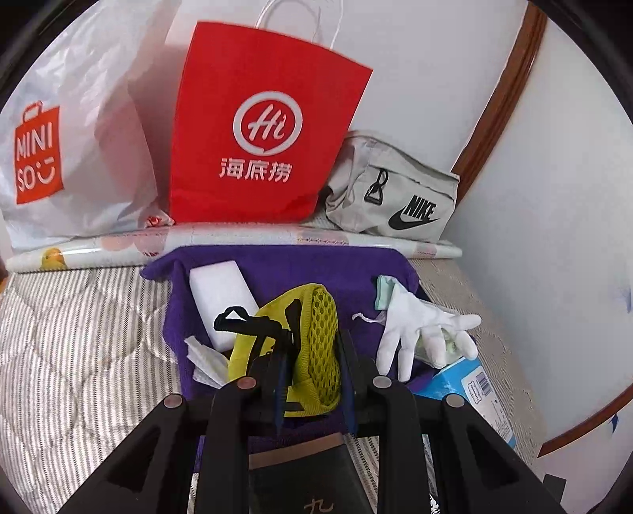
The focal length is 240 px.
Prompt: I want to know how far the white glove seen at <419, 328> is from the red paper bag seen at <265, 126>. (in millimetres) Roughly is fine.
Response: 299mm

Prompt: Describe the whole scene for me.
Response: A black gripper reaches over a quilted, striped surface where a purple cloth is spread out with a yellow mesh item, a white block and a white glove on it. Behind the cloth lie a long pale roll, two shopping bags and a light-coloured Nike bag, all near a white wall.

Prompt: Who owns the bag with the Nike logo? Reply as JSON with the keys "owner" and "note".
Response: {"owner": null, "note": "The photo can't show who owns the bag."}

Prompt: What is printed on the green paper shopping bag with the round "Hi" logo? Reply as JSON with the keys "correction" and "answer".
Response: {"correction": "The paper bag with the round Hi logo is red, not green.", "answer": "Below the logo it has the white Chinese characters 海底捞."}

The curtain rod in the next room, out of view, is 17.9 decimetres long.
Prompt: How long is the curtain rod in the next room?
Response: The curtain rod is 17.9 decimetres long.

